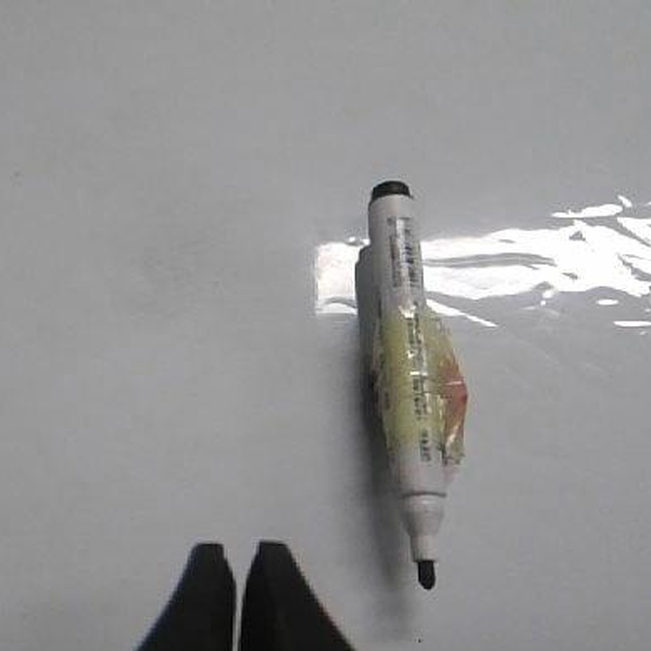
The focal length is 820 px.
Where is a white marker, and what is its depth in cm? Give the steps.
Location: (422, 394)
Opposite edges: (375, 188), (444, 504)
Size in pixels = √((444 - 375)² + (504 - 188)²) = 323 px
Actual size ≈ 10.5 cm
Distance = focal length × actual size / size in pixels = 820 × 10.5 / 323 = 26.7 cm
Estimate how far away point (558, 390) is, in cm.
27.1
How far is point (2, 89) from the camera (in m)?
0.322
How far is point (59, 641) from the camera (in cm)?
25.1
